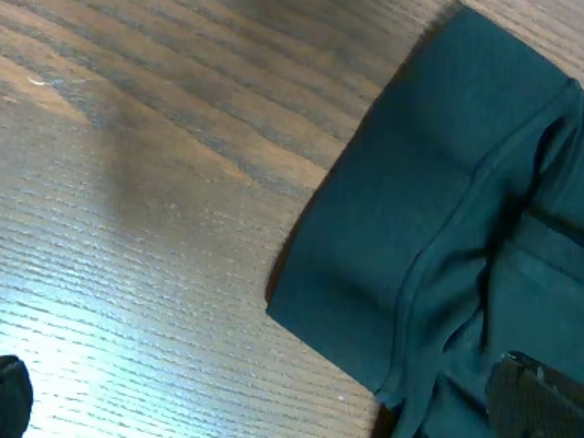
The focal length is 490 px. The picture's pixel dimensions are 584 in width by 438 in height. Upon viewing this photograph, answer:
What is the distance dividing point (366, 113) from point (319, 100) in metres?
0.024

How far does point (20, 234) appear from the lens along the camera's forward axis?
19.2cm

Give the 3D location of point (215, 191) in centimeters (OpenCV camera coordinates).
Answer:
(-3.4, -1.2, 21.4)

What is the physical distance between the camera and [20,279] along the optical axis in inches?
7.60

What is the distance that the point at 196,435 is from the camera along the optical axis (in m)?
0.216

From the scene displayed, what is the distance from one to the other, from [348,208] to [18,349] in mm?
155

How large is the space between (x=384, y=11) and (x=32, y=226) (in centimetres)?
18.6

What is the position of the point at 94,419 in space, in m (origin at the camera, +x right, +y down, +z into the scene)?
(-0.084, 0.085, 0.204)

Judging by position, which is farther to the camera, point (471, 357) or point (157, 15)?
point (471, 357)

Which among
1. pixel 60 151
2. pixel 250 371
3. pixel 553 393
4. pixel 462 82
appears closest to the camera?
pixel 553 393

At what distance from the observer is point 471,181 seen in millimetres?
250

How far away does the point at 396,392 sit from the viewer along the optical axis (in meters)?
0.243

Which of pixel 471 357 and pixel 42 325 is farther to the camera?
pixel 471 357

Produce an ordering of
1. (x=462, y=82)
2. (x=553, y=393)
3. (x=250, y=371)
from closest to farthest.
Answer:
1. (x=553, y=393)
2. (x=250, y=371)
3. (x=462, y=82)

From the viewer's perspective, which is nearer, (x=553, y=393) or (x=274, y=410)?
(x=553, y=393)

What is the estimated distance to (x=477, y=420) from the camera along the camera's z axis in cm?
25.5

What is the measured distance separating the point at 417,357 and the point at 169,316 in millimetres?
122

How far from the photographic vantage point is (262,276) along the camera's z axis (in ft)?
0.728

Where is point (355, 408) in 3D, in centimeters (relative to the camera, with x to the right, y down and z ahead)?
(3.0, 9.0, 23.8)

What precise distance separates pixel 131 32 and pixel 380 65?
0.115m

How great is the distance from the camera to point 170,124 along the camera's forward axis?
207 mm

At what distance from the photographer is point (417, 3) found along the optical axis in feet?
0.781

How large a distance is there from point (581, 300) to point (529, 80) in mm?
118
